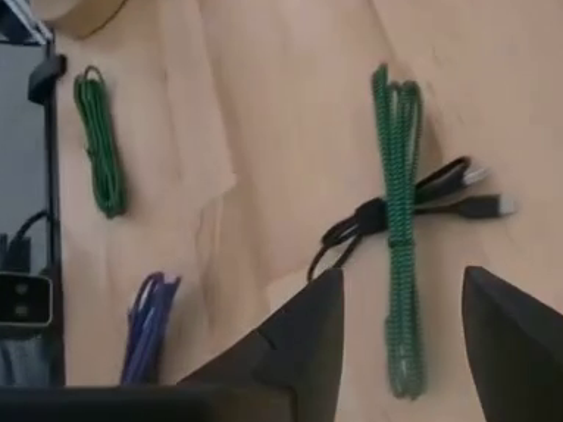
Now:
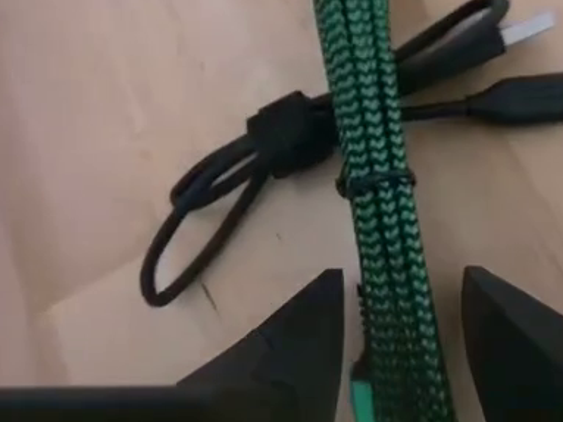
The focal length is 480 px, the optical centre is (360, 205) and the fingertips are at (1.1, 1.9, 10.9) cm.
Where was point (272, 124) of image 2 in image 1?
[366, 211]
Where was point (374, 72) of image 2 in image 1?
[401, 192]
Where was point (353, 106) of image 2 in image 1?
[394, 212]
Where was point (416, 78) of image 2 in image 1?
[428, 197]
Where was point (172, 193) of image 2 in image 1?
[322, 238]
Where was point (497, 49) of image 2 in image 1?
[463, 185]
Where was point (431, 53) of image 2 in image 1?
[434, 184]
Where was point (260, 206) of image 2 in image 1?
[359, 248]
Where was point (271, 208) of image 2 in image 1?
[364, 249]
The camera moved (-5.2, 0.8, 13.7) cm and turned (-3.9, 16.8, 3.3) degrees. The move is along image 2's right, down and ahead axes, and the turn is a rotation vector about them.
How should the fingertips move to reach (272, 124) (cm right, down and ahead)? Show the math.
Match in image 1: (366, 211)
Lens distortion: small
Corrected for the turn = (366, 211) rotated by (3.9, -16.8, -3.3) degrees = (221, 181)
Disparity in y = 181 - 124 = 57 px
Pixels from centre = 181 - 205 = -24 px
Depth = (focal length * move down - pixels from centre * move ahead) / disparity = (480 * 0.8 - (-24) * 13.7) / 57 = (384 - (-328.8)) / 57 = 712.8 / 57 = 12.5 cm
Right of the camera = (x - centre x) * depth / focal length = (272 - 360) * 12.5 / 480 = -2.3 cm
Down from the camera = (y - centre y) * depth / focal length = (124 - 205) * 12.5 / 480 = -2.1 cm
Offset = (right, down, depth) - fingertips = (-2.3, -2.1, 12.5) - (1.1, 1.9, 10.9) = (-3.4, -4.0, 1.6) cm
If I closed now, would that point be between the fingertips? no
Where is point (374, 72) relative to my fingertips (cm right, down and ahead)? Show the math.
Match in image 1: (401, 192)
Lens distortion: small
Corrected for the turn = (401, 192) rotated by (3.9, -16.8, -3.3) degrees = (257, 160)
Disparity in x = 257 - 374 = -117 px
Pixels from centre = 257 - 360 = -103 px
Depth = (focal length * move right - pixels from centre * move ahead) / disparity = (480 * (-5.2) - (-103) * 13.7) / (-117) = (-2496 - (-1411.1)) / (-117) = -1084.9 / (-117) = 9.3 cm
Right of the camera = (x - centre x) * depth / focal length = (374 - 360) * 9.3 / 480 = 0.3 cm
Down from the camera = (y - centre y) * depth / focal length = (72 - 205) * 9.3 / 480 = -2.6 cm
Offset = (right, down, depth) - fingertips = (0.3, -2.6, 9.3) - (1.1, 1.9, 10.9) = (-0.8, -4.5, -1.6) cm
If I closed now, would that point be between the fingertips? no
